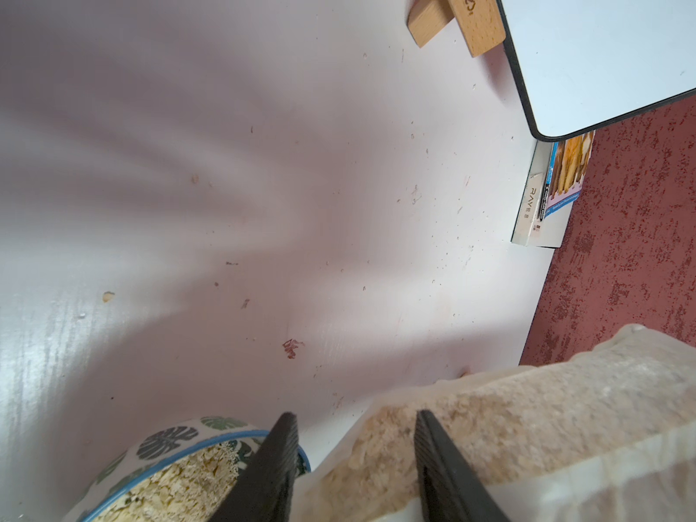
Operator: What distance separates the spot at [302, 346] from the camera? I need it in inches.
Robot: The distance between the lens and the spot at [302, 346] is 8.3 inches.
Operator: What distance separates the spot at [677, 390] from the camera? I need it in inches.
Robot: The distance between the lens and the spot at [677, 390] is 3.7 inches.
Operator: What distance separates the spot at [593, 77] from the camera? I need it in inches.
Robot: The distance between the lens and the spot at [593, 77] is 8.1 inches.
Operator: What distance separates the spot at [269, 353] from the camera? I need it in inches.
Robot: The distance between the lens and the spot at [269, 353] is 7.6 inches.
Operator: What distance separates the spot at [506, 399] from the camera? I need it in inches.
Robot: The distance between the lens and the spot at [506, 399] is 3.9 inches.
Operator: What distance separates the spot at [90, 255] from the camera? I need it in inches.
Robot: The distance between the lens and the spot at [90, 255] is 4.9 inches.
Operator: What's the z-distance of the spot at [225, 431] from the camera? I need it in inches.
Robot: Looking through the camera, the spot at [225, 431] is about 5.1 inches away.
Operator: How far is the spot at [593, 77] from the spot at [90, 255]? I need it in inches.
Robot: The spot at [90, 255] lies at a distance from the spot at [593, 77] of about 12.5 inches.
